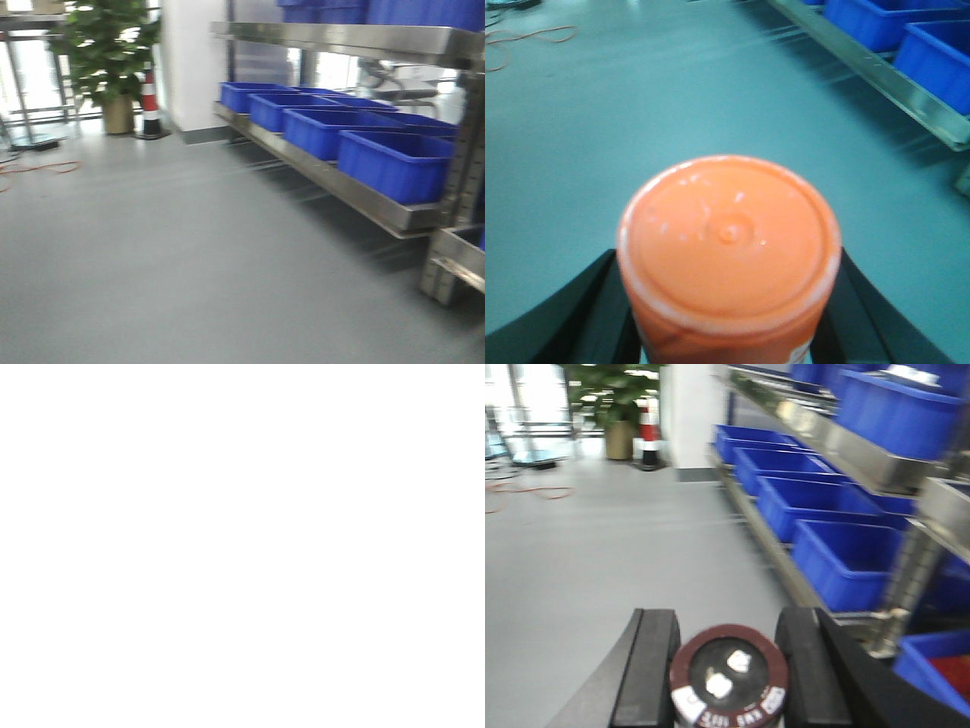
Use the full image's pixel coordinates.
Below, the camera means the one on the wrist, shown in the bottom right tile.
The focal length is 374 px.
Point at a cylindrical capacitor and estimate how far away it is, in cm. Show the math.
Location: (730, 678)
Endpoints: (669, 676), (788, 676)
Apparent size = 788 − 669 = 119 px
True size ≈ 3.1 cm
Depth = focal length × true size / apparent size = 374 × 3.1 / 119 = 9.7 cm
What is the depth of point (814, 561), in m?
1.38
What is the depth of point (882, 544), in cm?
159.9
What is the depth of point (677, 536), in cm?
219.5
